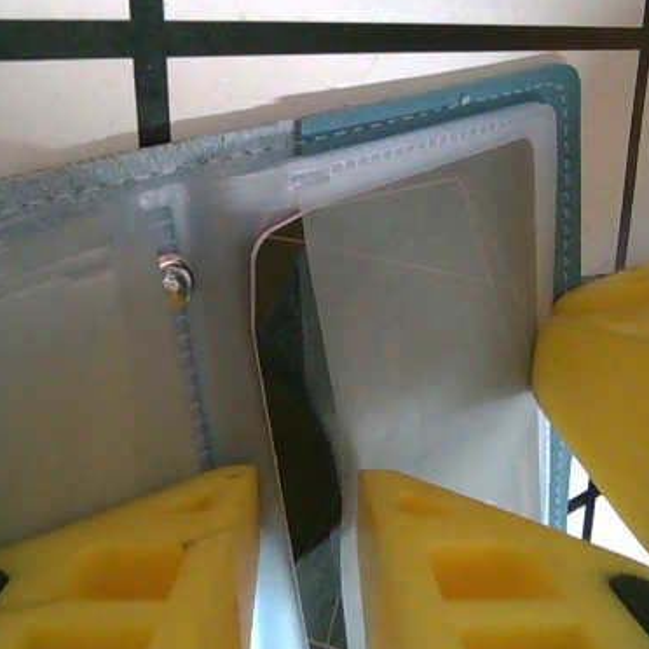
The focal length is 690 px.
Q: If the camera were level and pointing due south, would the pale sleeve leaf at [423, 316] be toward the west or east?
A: West
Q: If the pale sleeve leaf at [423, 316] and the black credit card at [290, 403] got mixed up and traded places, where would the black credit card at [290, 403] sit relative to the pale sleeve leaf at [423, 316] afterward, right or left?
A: Right
